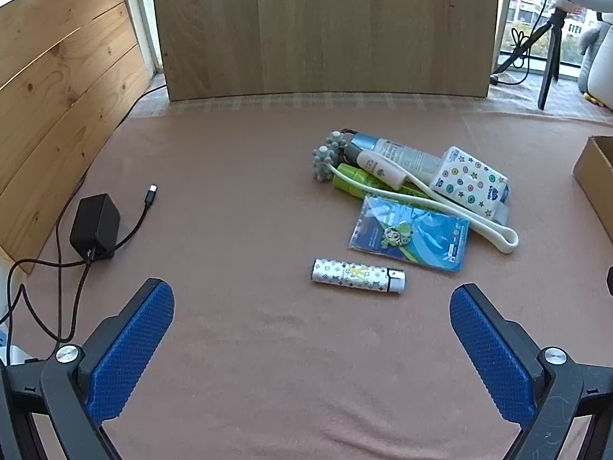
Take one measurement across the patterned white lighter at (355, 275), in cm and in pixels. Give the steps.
Real size ~ 8.1 cm
Endpoints: (311, 269), (405, 283)
Size in pixels = sqrt((405 - 311)**2 + (283 - 269)**2) = 95 px
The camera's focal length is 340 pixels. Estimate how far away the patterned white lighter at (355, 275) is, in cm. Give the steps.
Distance from the camera = focal length * real size / size in pixels = 340 * 8.1 / 95 = 29.0 cm
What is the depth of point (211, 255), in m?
0.307
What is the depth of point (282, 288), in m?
0.281
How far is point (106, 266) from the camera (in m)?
0.296
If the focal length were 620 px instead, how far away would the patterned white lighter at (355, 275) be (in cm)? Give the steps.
Distance from the camera = focal length * real size / size in pixels = 620 * 8.1 / 95 = 52.9 cm
